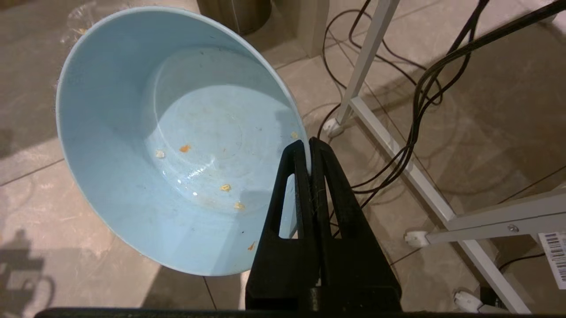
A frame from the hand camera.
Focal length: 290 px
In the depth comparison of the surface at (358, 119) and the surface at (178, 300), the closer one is the surface at (178, 300).
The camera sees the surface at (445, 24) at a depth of 88.9 centimeters.
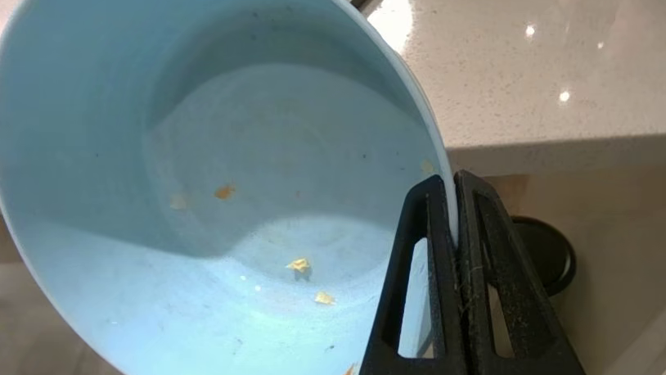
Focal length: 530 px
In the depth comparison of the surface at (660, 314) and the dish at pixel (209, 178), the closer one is the dish at pixel (209, 178).
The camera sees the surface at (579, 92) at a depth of 48.2 centimeters.
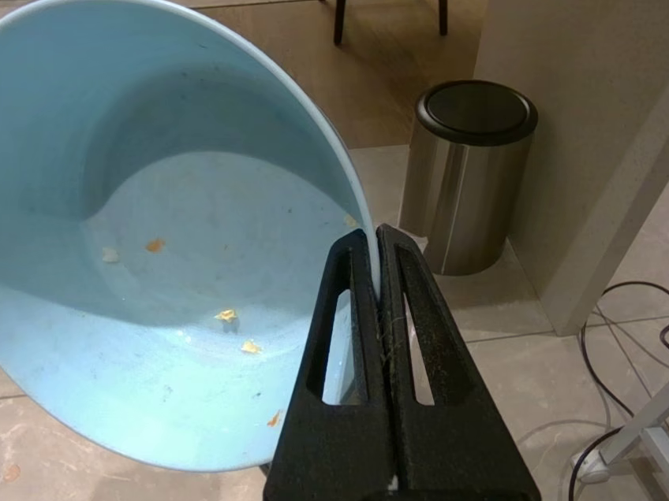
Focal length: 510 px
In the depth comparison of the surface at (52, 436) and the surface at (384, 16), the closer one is the surface at (52, 436).
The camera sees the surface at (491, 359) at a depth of 88.2 centimeters.
